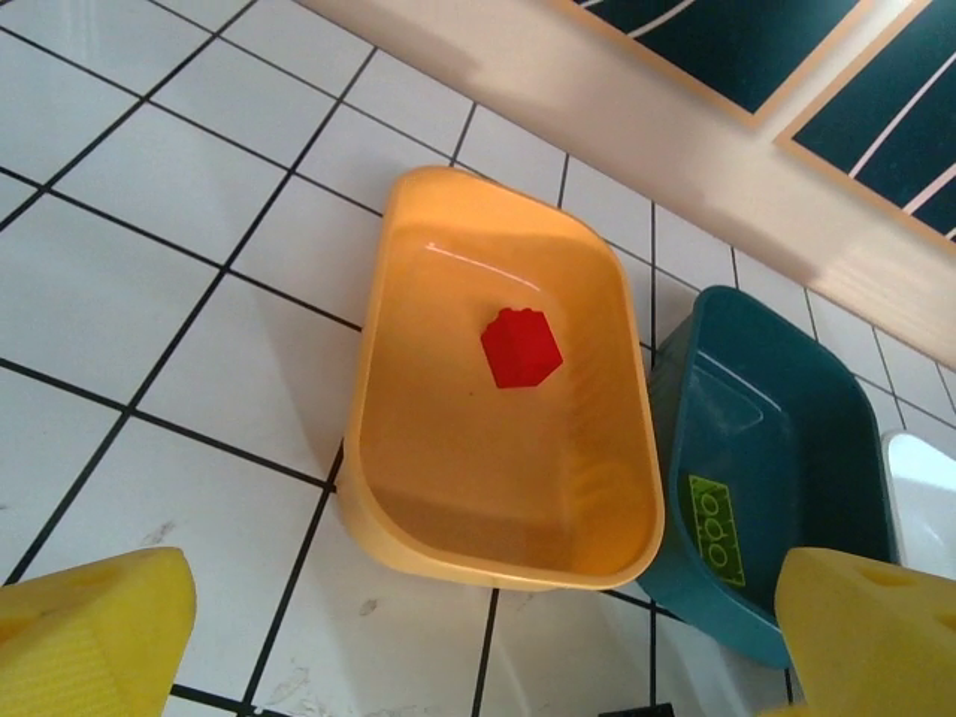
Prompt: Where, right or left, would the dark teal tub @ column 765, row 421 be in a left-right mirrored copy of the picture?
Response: left

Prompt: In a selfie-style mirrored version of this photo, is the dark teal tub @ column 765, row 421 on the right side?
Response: no

